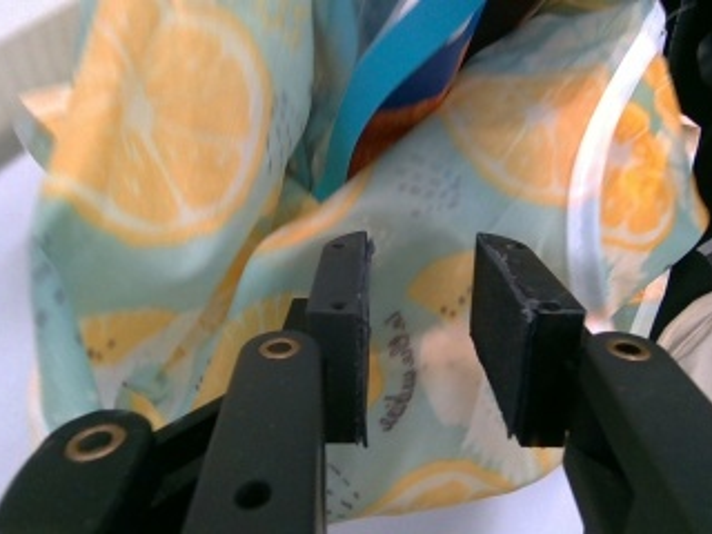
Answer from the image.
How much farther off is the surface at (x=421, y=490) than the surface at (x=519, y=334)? 0.048 m
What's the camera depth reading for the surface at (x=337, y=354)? 0.077 m
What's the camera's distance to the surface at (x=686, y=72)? 0.416 m
